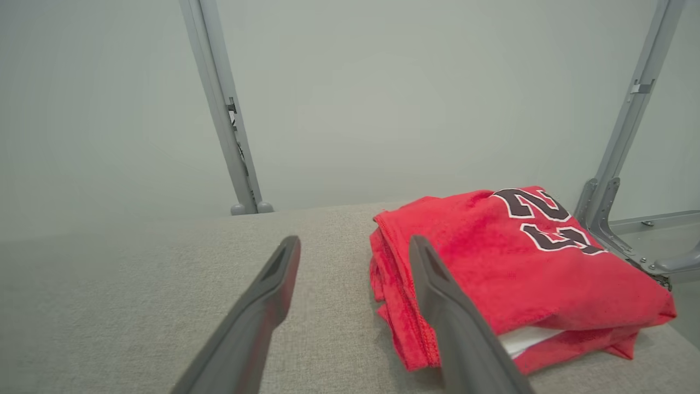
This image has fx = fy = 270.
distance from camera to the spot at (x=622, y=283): 0.179 metres
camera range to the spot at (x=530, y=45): 0.585 metres
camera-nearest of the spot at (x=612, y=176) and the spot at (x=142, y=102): the spot at (x=142, y=102)
